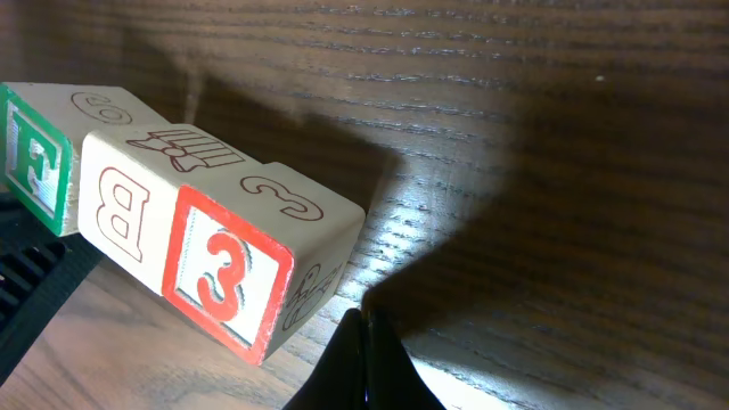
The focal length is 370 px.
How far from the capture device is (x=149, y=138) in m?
0.087

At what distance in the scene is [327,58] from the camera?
8.4cm

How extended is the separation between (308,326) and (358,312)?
0.026 meters

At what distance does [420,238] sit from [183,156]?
57 millimetres

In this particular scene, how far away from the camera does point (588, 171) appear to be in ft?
0.223

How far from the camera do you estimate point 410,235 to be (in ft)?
0.283

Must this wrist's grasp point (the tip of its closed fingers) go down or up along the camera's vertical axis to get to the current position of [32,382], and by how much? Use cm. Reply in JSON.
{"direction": "down", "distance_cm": 6.4}

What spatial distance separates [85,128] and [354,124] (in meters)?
0.066

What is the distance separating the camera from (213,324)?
7.6 cm

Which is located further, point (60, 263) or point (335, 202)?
point (60, 263)

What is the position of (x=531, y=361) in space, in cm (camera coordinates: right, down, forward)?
(3.8, 3.5, 8.1)

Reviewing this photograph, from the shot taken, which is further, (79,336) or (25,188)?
(79,336)

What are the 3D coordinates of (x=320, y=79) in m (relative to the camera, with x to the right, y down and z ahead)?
(-0.009, -0.029, 0.086)

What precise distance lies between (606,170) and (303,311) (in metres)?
0.067

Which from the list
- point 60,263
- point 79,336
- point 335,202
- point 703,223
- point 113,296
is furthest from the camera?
point 79,336

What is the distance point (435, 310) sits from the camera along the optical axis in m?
0.088

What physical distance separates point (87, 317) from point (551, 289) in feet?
0.605

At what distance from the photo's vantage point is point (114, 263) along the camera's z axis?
0.467 feet

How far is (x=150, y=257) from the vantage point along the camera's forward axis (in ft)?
0.263

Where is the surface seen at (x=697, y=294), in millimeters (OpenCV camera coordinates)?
(60, 16, 65)

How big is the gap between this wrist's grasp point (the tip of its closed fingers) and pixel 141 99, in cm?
9.7

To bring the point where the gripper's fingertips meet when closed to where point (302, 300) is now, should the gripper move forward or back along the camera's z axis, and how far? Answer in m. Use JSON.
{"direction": "back", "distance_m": 0.017}

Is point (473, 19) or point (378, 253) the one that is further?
point (378, 253)

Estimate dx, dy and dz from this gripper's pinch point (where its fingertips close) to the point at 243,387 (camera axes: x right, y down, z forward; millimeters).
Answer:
(-40, 28, 31)

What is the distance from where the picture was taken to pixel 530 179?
0.238 ft

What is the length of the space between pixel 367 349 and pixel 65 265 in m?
0.100

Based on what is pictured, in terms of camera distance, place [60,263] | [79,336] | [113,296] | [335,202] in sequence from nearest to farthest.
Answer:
[335,202], [60,263], [113,296], [79,336]
